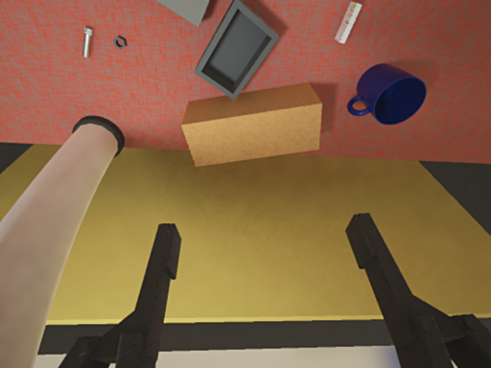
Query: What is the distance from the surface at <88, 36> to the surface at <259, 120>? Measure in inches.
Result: 11.4
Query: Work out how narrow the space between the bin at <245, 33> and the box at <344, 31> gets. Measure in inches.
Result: 3.9
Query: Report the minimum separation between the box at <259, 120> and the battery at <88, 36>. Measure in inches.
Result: 6.5
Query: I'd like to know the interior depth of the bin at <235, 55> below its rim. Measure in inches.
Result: 1.6
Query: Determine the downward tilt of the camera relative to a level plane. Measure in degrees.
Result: 48
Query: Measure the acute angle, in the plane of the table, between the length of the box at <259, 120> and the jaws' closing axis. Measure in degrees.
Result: 7
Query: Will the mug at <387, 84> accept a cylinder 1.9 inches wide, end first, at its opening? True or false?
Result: True.
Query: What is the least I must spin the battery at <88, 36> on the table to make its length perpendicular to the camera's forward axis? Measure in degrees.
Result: 62
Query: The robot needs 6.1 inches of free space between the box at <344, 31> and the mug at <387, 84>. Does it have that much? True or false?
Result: False.
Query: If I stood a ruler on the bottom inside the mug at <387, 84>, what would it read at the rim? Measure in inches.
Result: 3.0
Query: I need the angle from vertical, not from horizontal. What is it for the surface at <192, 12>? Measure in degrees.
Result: 90
